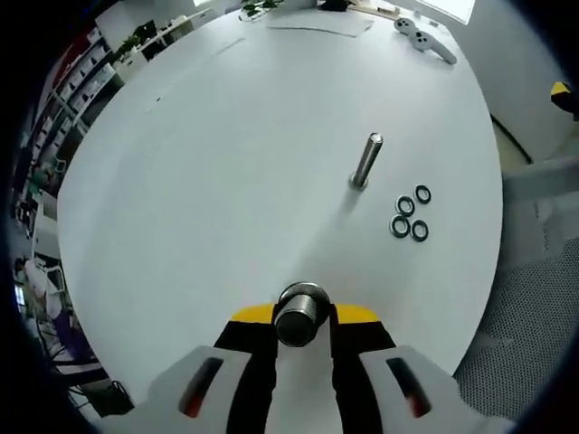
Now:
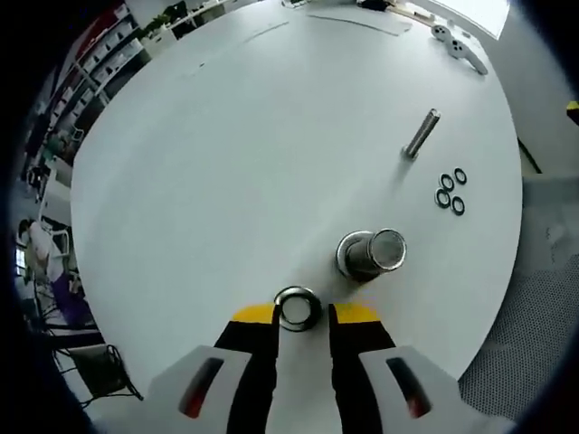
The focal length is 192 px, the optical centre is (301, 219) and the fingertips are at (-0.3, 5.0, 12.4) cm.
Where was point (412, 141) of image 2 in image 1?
[358, 170]
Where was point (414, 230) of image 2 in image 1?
[374, 261]
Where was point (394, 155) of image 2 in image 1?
[344, 181]
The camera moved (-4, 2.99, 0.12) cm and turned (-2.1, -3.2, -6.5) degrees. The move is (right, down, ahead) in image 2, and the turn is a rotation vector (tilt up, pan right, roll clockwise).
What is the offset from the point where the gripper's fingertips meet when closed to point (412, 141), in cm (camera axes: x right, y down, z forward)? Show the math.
Match in image 1: (358, 170)
Lens distortion: too large to triangulate
Estimated depth ~ 13.6 cm
Right of the camera ~ 9.7 cm
Down from the camera ~ -6.8 cm
From the fingertips = (right, down, depth) - fingertips = (9.7, -6.8, 13.6) - (-0.3, 5.0, 12.4) = (10.0, -11.8, 1.2) cm
Between the fingers? no
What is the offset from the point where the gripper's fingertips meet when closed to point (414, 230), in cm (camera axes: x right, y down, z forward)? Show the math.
Match in image 1: (374, 261)
Lens distortion: too large to triangulate
Estimated depth ~ 13.9 cm
Right of the camera ~ 9.4 cm
Down from the camera ~ 0.8 cm
From the fingertips = (right, down, depth) - fingertips = (9.4, 0.8, 13.9) - (-0.3, 5.0, 12.4) = (9.7, -4.2, 1.5) cm
Between the fingers? no
